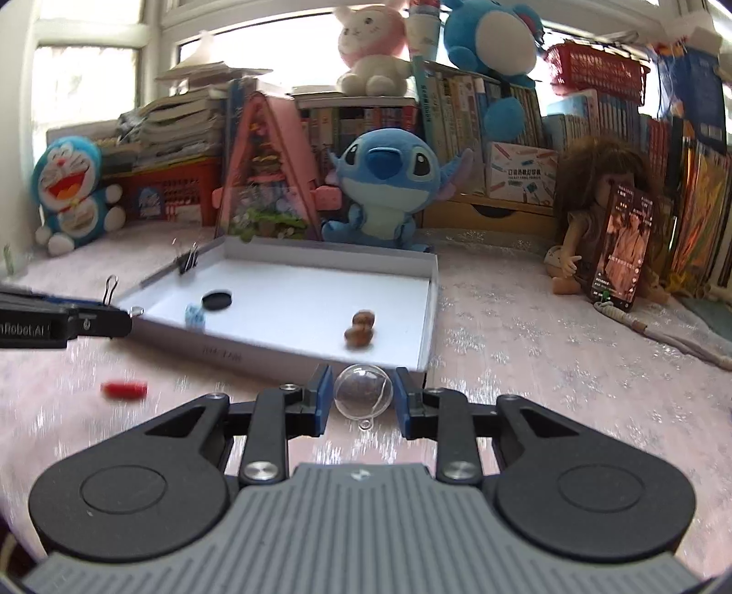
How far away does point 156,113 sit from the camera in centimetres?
52.8

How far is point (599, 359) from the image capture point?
270 millimetres

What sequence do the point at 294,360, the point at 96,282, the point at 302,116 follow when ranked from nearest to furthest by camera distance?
the point at 294,360 → the point at 96,282 → the point at 302,116

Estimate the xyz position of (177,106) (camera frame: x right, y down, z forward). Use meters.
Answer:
(-0.355, -0.356, 0.518)

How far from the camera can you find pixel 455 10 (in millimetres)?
453

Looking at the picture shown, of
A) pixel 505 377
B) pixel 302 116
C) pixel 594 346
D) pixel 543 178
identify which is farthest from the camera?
pixel 302 116

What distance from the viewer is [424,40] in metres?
0.505

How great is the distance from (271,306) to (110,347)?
7.00 inches

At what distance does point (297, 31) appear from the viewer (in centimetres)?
64.7

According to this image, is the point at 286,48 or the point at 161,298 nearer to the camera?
the point at 161,298

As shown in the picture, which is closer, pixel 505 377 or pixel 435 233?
pixel 505 377

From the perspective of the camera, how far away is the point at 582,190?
404 millimetres

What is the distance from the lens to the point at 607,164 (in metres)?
0.358

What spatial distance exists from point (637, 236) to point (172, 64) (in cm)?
116.1

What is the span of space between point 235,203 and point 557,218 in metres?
0.527

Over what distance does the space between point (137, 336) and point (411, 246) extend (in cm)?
36.5

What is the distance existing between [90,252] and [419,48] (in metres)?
0.740

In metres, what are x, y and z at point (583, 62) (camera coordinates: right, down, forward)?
(0.406, -0.419, 0.417)

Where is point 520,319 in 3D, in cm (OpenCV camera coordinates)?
(17.2, 3.1, 34.0)

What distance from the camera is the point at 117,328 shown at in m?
0.164

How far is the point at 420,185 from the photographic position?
446 millimetres

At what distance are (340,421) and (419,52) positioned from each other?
622mm
